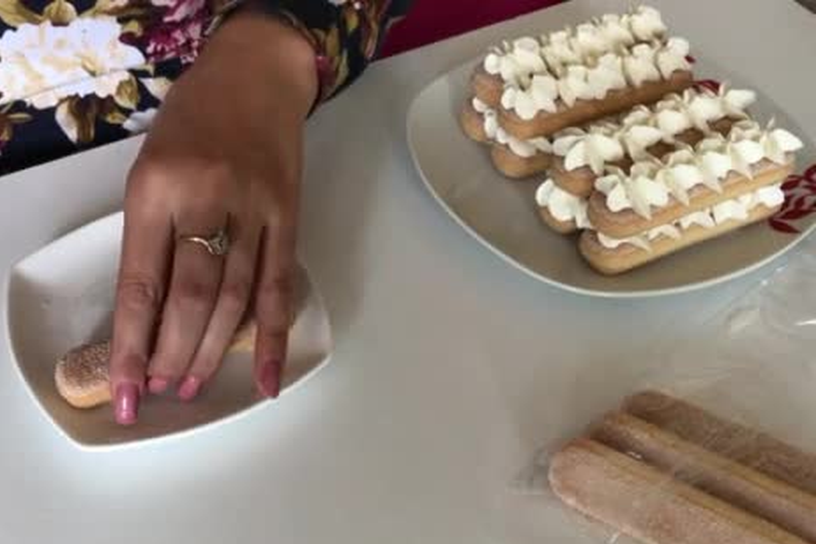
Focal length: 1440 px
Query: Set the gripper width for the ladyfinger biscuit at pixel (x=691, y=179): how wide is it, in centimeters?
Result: 3.1 centimeters
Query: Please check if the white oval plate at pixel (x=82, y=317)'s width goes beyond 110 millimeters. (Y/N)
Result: Y
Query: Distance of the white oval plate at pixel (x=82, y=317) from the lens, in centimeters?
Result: 69.8 centimeters
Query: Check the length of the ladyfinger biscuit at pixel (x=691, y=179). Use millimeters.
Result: 109 millimeters
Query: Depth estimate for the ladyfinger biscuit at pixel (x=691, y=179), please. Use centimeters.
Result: 69.9 centimeters
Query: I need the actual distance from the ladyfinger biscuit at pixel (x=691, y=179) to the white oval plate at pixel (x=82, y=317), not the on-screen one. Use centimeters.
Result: 30.2 centimeters
